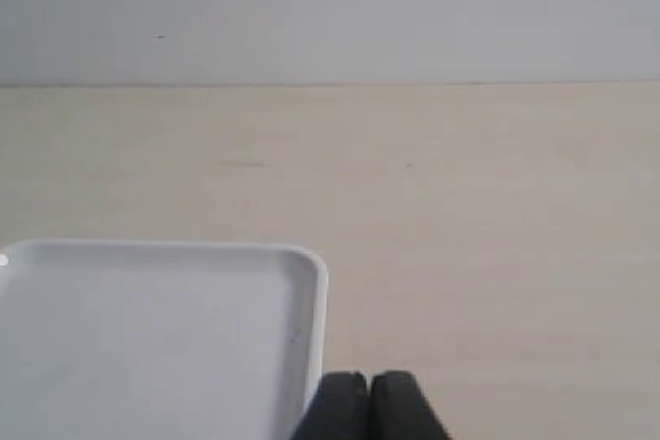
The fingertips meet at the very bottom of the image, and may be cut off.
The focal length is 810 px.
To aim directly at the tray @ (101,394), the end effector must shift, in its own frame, down.
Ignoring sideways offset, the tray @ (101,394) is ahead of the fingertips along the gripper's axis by 0.227 meters.
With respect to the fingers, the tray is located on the left.
